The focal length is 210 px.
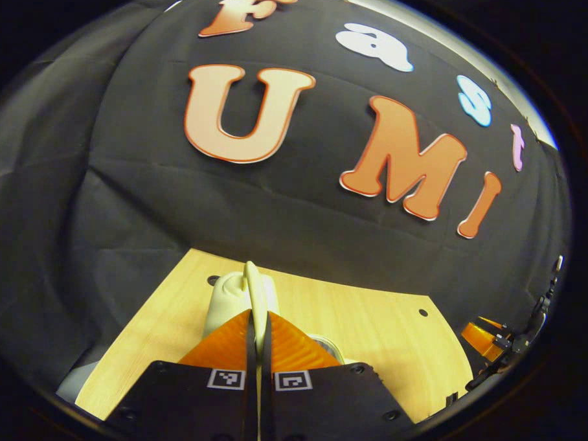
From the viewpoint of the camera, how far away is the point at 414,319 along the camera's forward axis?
2.411 feet

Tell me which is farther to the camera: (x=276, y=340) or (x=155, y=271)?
(x=155, y=271)

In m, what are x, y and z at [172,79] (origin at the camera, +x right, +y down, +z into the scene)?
(-0.320, -0.472, 0.385)

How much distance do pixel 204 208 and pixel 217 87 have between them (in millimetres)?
424

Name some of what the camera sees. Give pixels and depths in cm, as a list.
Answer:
- thin pale handle (254, 286): 13.6 cm

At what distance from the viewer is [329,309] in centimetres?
65.1

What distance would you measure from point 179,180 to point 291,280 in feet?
1.81

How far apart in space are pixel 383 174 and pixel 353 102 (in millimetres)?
240

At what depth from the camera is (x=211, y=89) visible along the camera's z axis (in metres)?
0.41

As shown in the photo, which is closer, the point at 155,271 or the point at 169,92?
the point at 169,92

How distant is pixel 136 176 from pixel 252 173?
0.41 meters

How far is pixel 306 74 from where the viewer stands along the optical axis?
399 mm

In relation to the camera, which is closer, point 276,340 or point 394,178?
point 276,340

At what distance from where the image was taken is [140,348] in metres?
0.29

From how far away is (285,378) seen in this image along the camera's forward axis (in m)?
0.06

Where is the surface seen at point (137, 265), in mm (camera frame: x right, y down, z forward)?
(-625, 208, 644)

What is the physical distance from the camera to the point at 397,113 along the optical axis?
17.61 inches

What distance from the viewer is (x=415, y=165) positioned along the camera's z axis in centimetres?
52.7
